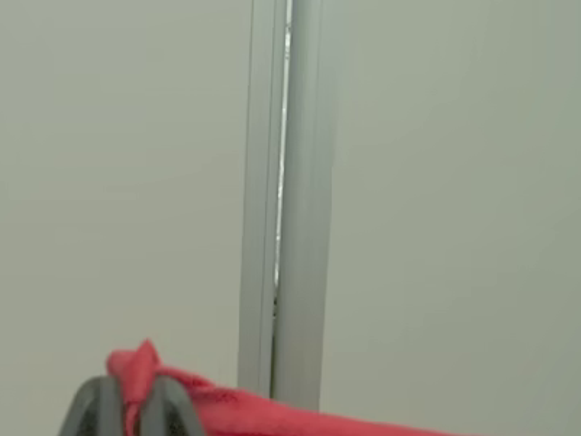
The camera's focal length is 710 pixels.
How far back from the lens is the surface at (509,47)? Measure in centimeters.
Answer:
around 72.1 centimeters
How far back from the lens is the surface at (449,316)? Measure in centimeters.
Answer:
around 67.7 centimeters
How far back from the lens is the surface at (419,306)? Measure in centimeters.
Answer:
around 66.4 centimeters
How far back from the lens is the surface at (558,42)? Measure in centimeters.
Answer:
around 74.5 centimeters
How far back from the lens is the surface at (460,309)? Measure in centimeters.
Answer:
around 68.2 centimeters
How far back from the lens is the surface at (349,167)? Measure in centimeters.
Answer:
around 64.4 centimeters
